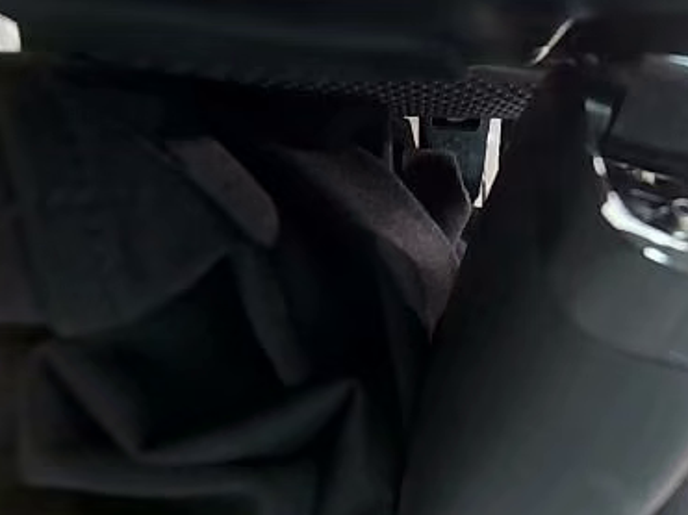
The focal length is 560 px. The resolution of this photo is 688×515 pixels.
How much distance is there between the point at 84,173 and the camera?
0.218 ft

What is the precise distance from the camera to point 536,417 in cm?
6.6

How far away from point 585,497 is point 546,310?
27 mm

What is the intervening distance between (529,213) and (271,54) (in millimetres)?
35

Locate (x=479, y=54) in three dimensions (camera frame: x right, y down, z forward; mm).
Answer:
(15, -23, 60)

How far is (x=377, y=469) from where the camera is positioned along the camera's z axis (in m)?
0.077

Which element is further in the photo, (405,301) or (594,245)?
(405,301)

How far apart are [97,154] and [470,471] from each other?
5.9 centimetres

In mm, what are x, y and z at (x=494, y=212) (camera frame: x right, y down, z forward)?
(20, -6, 71)

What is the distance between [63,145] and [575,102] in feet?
0.189

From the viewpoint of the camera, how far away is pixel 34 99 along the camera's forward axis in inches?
2.57

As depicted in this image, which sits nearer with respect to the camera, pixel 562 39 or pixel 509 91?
pixel 562 39

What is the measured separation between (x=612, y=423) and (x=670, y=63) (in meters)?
0.042

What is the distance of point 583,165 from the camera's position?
0.191 feet

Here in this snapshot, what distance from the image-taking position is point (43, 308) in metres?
0.068

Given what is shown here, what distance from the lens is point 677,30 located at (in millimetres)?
55

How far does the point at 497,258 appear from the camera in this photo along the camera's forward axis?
6.9 cm

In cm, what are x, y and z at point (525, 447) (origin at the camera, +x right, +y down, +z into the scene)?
(2.3, 2.3, 6.9)

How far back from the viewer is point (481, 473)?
0.072m

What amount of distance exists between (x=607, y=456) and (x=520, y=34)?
5.1 cm
